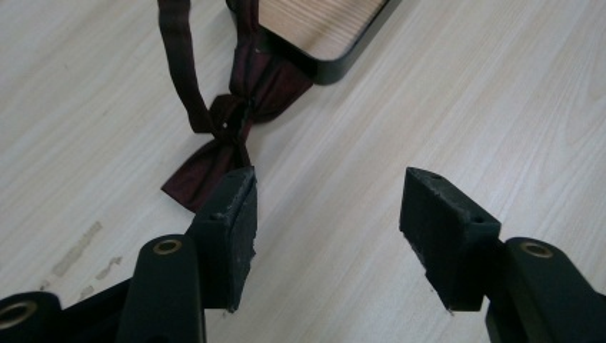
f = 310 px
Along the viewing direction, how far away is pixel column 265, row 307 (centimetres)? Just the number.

18.6

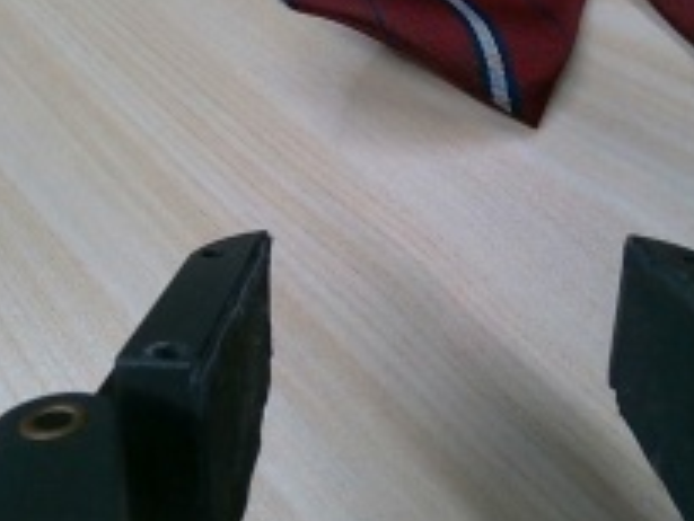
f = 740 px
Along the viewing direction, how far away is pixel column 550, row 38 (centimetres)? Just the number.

15.6

